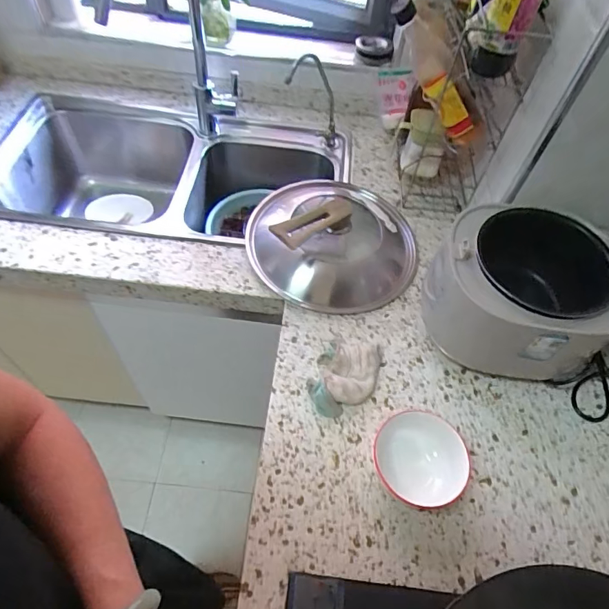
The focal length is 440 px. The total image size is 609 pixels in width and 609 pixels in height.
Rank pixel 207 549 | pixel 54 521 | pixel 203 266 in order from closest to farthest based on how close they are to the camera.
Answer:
pixel 54 521 < pixel 203 266 < pixel 207 549

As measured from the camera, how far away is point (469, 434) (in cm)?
66.5

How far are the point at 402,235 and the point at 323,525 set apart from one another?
528mm

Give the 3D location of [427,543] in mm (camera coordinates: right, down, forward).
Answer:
(165, 319, 567)

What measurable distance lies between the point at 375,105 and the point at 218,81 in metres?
0.379

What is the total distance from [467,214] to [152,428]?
3.620ft

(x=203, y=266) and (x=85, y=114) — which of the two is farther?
(x=85, y=114)

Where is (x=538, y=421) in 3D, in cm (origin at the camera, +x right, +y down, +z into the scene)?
(36.7, 18.5, 68.2)

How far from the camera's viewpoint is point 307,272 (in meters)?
0.811

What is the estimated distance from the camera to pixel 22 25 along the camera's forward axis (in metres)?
1.033

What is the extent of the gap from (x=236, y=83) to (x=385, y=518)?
0.958 m

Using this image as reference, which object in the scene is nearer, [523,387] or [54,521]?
[54,521]

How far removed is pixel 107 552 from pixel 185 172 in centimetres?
94.6

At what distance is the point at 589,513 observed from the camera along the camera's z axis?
60.6cm

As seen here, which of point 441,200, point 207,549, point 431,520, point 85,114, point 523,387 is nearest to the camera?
point 431,520

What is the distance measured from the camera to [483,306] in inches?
24.74

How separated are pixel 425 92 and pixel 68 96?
0.841 m

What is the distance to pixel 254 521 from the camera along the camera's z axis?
56.5 cm

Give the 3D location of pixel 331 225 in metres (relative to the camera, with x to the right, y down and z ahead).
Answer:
(0.047, -0.134, 0.775)

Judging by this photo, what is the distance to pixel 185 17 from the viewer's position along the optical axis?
3.355 ft

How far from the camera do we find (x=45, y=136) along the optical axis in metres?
1.032

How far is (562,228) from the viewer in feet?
2.280

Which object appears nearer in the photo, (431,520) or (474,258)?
(431,520)
